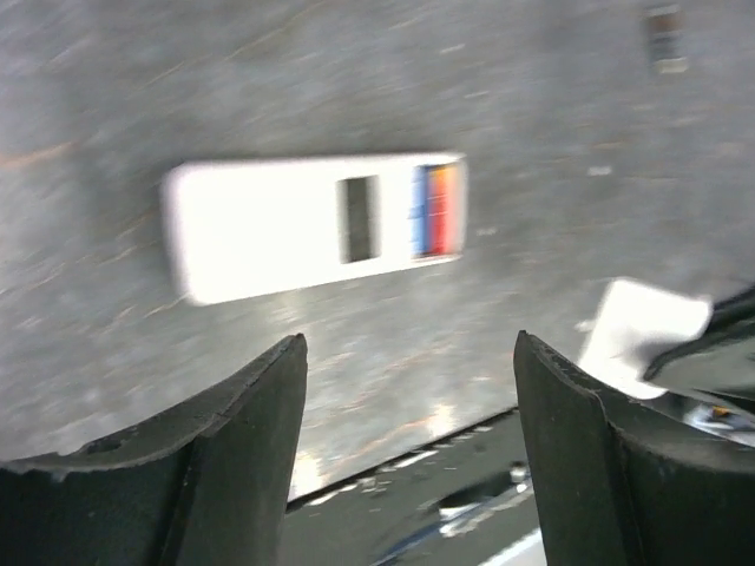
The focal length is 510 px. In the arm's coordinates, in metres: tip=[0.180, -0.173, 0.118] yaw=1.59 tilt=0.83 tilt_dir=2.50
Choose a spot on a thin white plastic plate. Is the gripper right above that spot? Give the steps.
Thin white plastic plate: at (255, 212)
Spot straight below the gripper: (304, 289)
Offset right in the image ≈ -0.019 m
Offset up in the image ≈ 0.034 m
Image right, in the arm's axes = (cos(yaw), sin(yaw)) = (cos(1.59), sin(1.59)) = (-0.019, 1.000)
Image up, in the arm's axes = (-sin(yaw), cos(yaw)) = (-1.000, -0.019)
Move = offset right × image right + offset up × image up = -0.019 × (-0.019, 1.000) + 0.034 × (-1.000, -0.019) = (-0.034, -0.020) m
Goal = tip + move = (0.180, -0.173) + (-0.034, -0.020) = (0.146, -0.193) m
Distance to move = √((-0.034)² + (-0.020)²) = 0.039 m
Lined up (within 0.02 m)? 0.039 ≥ 0.02, so no
